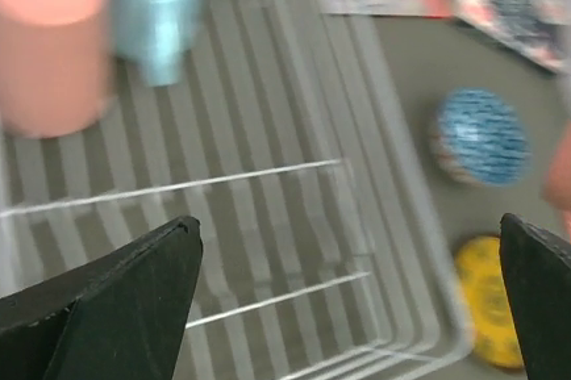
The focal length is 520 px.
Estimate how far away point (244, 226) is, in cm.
45.5
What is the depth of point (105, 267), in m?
0.103
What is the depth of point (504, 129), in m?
0.611
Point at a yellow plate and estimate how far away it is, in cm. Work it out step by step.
Position in the image: (476, 259)
Opposite edges: (475, 239), (500, 366)
Apparent size = √((500 - 475)² + (366 - 239)²) = 129 px
Real size ≈ 13.7 cm
Distance = focal length · real size / apparent size = 520 · 13.7 / 129 = 55.2 cm
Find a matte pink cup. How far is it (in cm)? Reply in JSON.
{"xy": [50, 65], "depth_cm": 31.7}
